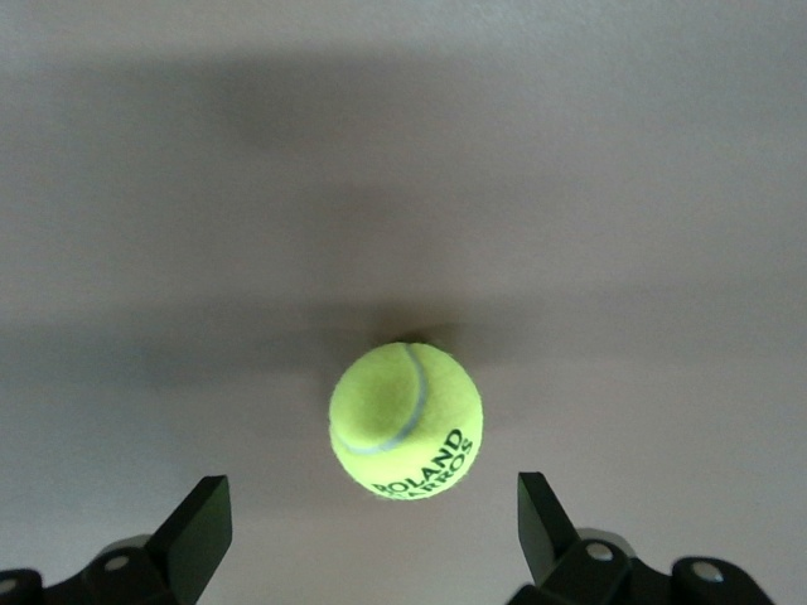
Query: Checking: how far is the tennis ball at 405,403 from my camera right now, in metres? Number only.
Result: 0.189
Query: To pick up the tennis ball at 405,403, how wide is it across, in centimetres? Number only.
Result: 6.2
